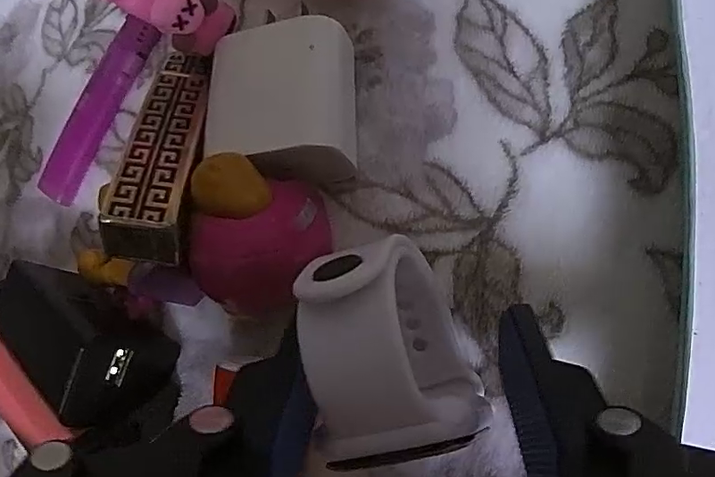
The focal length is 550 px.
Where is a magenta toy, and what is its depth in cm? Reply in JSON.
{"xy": [246, 262], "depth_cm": 12.4}
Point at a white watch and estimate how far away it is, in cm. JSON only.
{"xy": [395, 391], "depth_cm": 8.9}
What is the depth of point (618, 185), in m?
0.14
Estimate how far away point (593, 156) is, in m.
0.14
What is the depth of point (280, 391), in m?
0.08
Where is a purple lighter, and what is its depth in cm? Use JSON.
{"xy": [132, 44], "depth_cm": 18.9}
